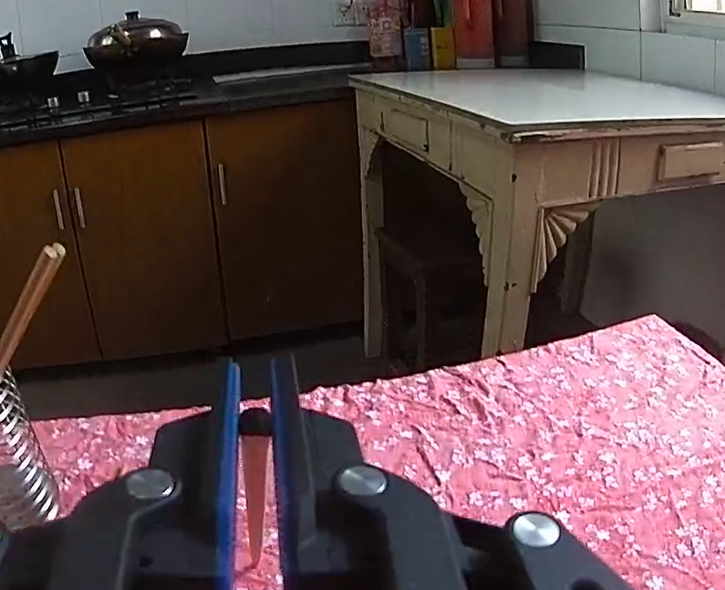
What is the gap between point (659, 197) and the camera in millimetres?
1411

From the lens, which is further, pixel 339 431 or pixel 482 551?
pixel 339 431

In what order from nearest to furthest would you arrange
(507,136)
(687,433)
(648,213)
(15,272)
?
(687,433), (507,136), (15,272), (648,213)

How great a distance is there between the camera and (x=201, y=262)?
4.793 feet

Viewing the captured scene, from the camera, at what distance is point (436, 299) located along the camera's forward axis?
119.0 centimetres

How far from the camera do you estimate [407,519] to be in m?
0.075

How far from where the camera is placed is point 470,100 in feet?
2.881

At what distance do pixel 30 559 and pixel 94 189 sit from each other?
1395 millimetres

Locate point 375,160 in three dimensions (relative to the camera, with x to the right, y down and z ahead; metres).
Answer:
(0.036, -0.329, 1.360)

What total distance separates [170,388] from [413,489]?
1.509m

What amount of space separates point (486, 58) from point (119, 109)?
1.136 meters

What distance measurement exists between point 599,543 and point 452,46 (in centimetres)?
170.8

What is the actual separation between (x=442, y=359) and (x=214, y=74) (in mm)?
1217

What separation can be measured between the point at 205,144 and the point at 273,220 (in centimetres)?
27.6

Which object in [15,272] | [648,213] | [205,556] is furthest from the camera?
[648,213]

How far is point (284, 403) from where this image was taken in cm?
10.3

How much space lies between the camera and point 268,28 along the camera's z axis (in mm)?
1751

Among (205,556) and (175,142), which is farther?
(175,142)

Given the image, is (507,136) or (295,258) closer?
(507,136)

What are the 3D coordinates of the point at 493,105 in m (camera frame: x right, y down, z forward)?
(0.211, -0.283, 0.816)

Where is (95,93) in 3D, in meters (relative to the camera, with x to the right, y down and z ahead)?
(-0.762, -0.581, 1.415)

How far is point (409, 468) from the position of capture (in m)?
0.414

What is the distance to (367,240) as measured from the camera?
1490mm
